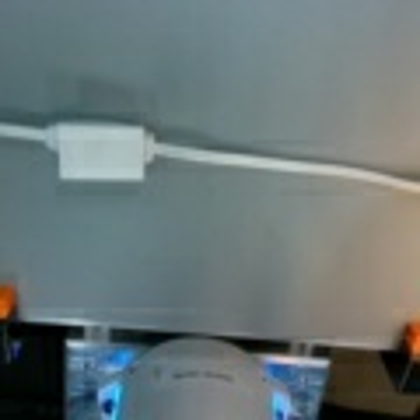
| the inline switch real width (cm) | 3.0 |
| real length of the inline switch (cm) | 5.0 |
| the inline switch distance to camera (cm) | 28.2 |
